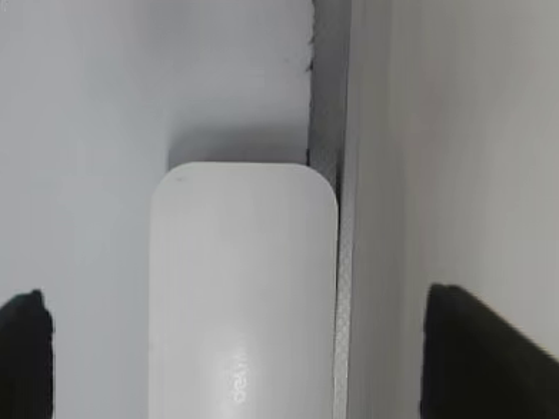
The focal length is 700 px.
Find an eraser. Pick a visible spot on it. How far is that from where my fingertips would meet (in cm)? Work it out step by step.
Where the fingertips would meet: pixel (235, 338), depth: about 12.1 cm
Eraser: pixel (243, 359), depth: about 24.3 cm
Forward = object depth - fingertip depth = 24.3 - 12.1 = 12.2 cm
Right of the fingertips: about 0.2 cm
Down from the fingertips: about 3.3 cm
Straight-line distance = sqrt(forward^2 + right^2 + down^2) = sqrt(12.2^2 + 0.2^2 + 3.3^2) = 12.6 cm
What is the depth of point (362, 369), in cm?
27.0
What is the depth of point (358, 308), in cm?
26.7
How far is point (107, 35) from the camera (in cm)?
25.2
